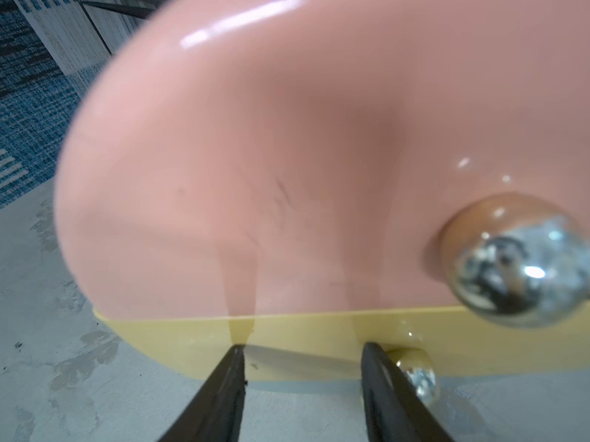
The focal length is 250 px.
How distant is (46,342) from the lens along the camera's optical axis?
10.49 inches

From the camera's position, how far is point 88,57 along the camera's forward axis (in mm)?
483

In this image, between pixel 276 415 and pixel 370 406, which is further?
pixel 276 415

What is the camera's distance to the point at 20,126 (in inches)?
17.25

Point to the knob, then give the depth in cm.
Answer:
(418, 373), 9.1 cm

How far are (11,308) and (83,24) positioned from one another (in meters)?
0.460

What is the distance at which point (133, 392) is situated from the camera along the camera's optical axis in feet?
0.756

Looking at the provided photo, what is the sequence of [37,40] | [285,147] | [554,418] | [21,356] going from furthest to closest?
1. [37,40]
2. [21,356]
3. [554,418]
4. [285,147]

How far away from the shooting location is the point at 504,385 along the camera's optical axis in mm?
203

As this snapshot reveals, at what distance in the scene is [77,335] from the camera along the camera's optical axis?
0.268m

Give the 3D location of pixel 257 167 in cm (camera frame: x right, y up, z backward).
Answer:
(-0.7, 1.0, -4.8)

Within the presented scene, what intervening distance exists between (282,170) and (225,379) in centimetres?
6.3

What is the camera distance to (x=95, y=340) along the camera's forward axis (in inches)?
10.36

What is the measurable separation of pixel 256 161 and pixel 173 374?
0.259 m

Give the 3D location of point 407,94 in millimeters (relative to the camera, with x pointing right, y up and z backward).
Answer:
(19, 19, -40)

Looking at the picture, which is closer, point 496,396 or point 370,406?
point 370,406

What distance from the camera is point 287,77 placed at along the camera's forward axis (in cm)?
4.1

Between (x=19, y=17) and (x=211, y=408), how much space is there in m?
0.625
